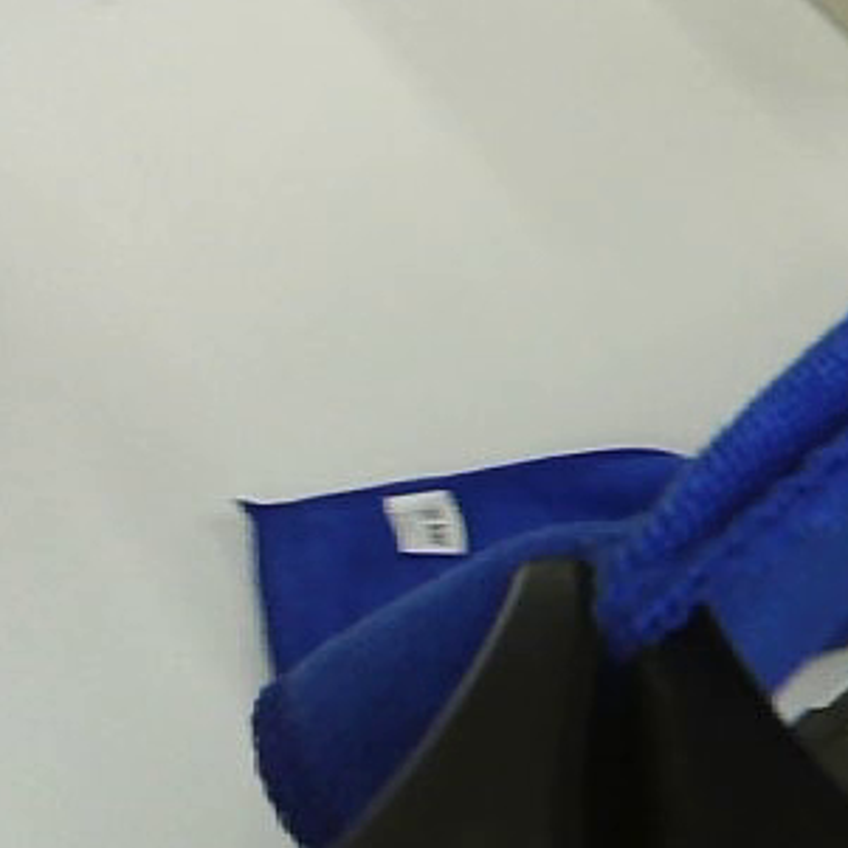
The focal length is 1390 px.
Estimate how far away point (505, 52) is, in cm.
69.5
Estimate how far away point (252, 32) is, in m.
0.66
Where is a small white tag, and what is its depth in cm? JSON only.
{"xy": [424, 522], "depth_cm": 55.1}
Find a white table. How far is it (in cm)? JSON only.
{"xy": [63, 187], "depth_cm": 59.2}
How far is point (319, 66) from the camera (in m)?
0.66
